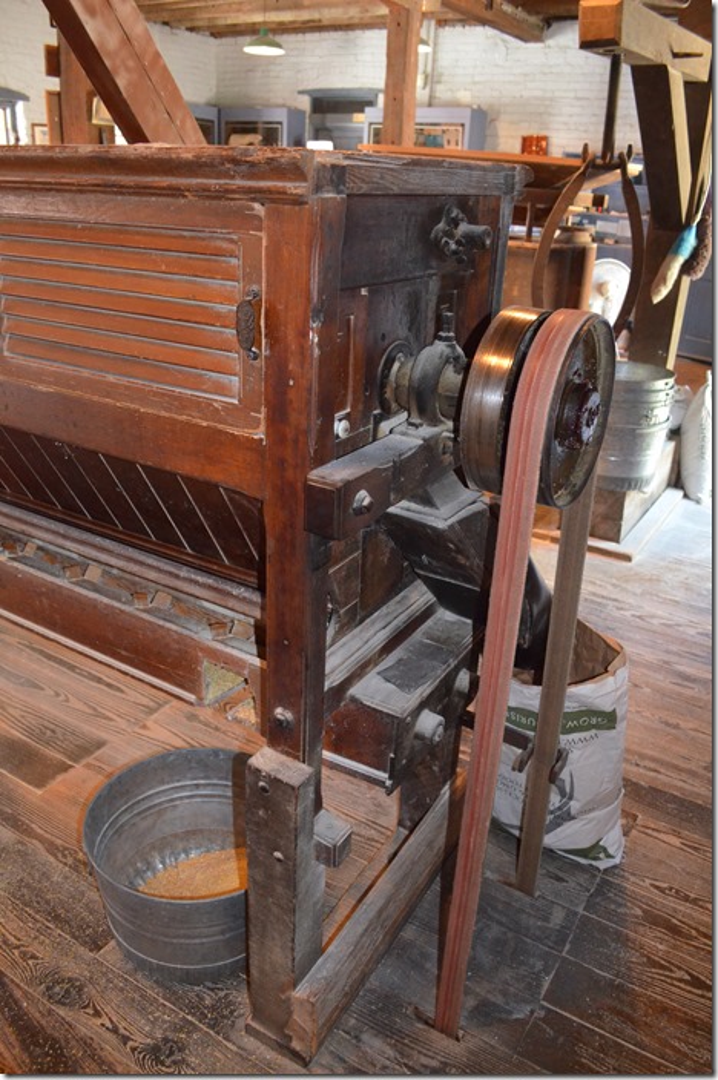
Q: Which is nearer in depth, the metal barrel at (154, 844) or the wooden beam at (668, 195)?
A: Comparing how far the metal barrel at (154, 844) and the wooden beam at (668, 195) are from the camera, the nearer is the metal barrel.
Q: Is it the metal pulley at (494, 396) or the spot at pixel (441, 611) that's farther from the camera?
A: Of the metal pulley at (494, 396) and the spot at pixel (441, 611), the one with the larger depth is the spot at pixel (441, 611).
Q: Is the spot at pixel (221, 873) nearer to the camera than the spot at pixel (494, 663), or the other way round?
A: In this photo, of the spot at pixel (494, 663) and the spot at pixel (221, 873), the one closer to the camera is the spot at pixel (494, 663).
Q: what depth is the wooden support post at (292, 467) at
A: Seen from the camera, the wooden support post at (292, 467) lies at a depth of 1.81 m.
Q: Find the depth of the spot at pixel (164, 250).
A: The camera sees the spot at pixel (164, 250) at a depth of 1.86 m.
